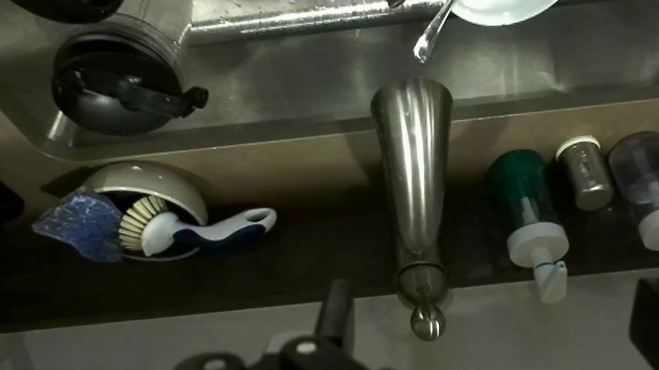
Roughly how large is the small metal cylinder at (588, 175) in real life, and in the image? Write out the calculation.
True size: about 8.1 cm
Edges: (572, 138), (602, 207)
Apparent size = sqrt((602 - 572)^2 + (207 - 138)^2) = 75 px
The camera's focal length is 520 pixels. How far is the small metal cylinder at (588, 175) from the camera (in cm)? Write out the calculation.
Distance from the camera = focal length * true size / apparent size = 520 * 8.1 / 75 = 56.2 cm
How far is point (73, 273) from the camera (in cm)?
62.0
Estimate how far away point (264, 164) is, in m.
0.549
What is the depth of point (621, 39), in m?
0.568
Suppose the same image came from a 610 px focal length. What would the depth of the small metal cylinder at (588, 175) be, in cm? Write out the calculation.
Distance from the camera = focal length * true size / apparent size = 610 * 8.1 / 75 = 65.9 cm
